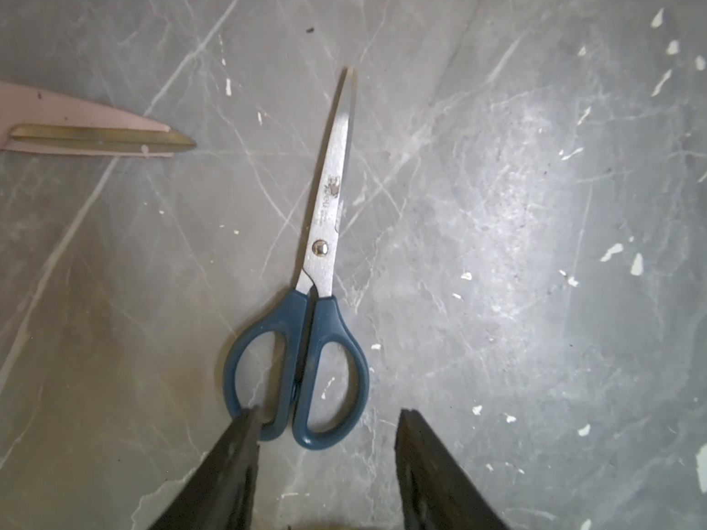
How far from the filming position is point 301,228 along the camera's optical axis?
137 mm

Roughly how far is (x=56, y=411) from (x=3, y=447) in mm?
35

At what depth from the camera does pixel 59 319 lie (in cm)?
13.4

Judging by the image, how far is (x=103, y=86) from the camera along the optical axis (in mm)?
118

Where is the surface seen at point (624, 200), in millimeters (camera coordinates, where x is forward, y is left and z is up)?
(148, -120, 27)

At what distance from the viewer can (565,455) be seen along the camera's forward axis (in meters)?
0.170

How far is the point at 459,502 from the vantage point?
6.5cm

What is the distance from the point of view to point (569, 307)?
0.510ft

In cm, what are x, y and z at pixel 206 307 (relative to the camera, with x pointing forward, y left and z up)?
(14.0, 7.0, -1.9)

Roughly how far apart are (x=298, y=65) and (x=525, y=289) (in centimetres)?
13.8

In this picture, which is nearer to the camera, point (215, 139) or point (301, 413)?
point (215, 139)

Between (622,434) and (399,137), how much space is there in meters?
0.178

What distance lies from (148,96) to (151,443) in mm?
156

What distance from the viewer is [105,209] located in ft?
0.417

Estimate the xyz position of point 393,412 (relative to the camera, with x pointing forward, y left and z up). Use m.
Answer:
(0.158, -0.019, -0.068)

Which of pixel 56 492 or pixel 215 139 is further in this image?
pixel 56 492

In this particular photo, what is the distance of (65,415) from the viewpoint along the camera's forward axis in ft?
0.469

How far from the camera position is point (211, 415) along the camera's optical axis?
15.0 cm

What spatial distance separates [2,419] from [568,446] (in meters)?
0.286

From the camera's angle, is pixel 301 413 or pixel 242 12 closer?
pixel 242 12

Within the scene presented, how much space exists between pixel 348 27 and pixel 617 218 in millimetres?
142
